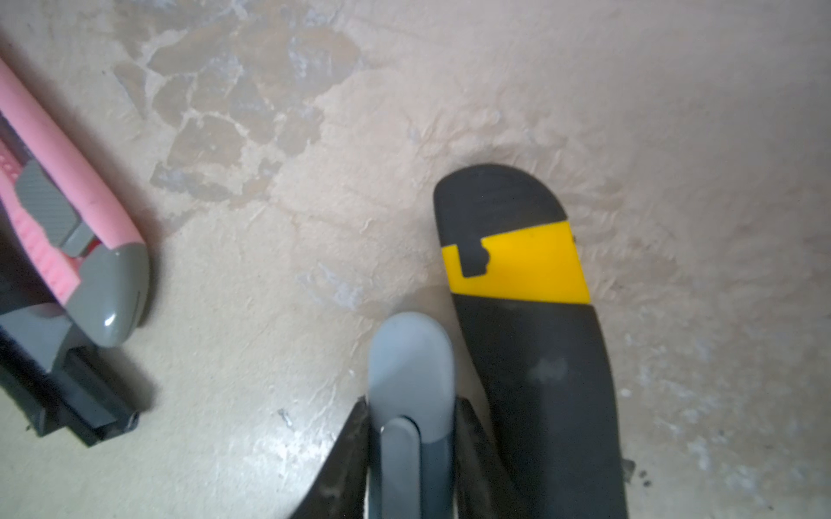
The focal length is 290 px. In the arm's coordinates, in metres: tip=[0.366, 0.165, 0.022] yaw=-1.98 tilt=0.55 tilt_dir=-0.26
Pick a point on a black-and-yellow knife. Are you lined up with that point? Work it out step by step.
Black-and-yellow knife: at (531, 314)
Where the gripper would land: (412, 423)
Gap right in the image ≈ 0.035 m
Gap up in the image ≈ 0.035 m
Image right, in the arm's axes = (cos(yaw), sin(yaw)) = (cos(-1.98), sin(-1.98)) = (-0.398, -0.917)
Image up, in the arm's axes = (-sin(yaw), cos(yaw)) = (0.917, -0.398)
Move = gap right × image right + gap up × image up = 0.035 × (-0.398, -0.917) + 0.035 × (0.917, -0.398) = (0.018, -0.046) m
New position = tip + move = (0.366, 0.165) + (0.018, -0.046) = (0.384, 0.119) m
Length of the move = √(0.018² + (-0.046)²) = 0.049 m
Lined up (within 0.02 m)? 0.049 ≥ 0.02, so no
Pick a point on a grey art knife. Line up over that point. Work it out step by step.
Grey art knife: at (410, 354)
Where the gripper would land: (412, 423)
Gap right in the image ≈ 0.000 m
Gap up in the image ≈ 0.023 m
Image right, in the arm's axes = (cos(yaw), sin(yaw)) = (cos(-1.98), sin(-1.98)) = (-0.398, -0.917)
Image up, in the arm's axes = (-sin(yaw), cos(yaw)) = (0.917, -0.398)
Move = gap right × image right + gap up × image up = 0.000 × (-0.398, -0.917) + 0.023 × (0.917, -0.398) = (0.021, -0.009) m
New position = tip + move = (0.366, 0.165) + (0.021, -0.009) = (0.387, 0.156) m
Length of the move = √(0.021² + (-0.009)²) = 0.023 m
Lined up already (within 0.02 m)? 0.023 ≥ 0.02, so no
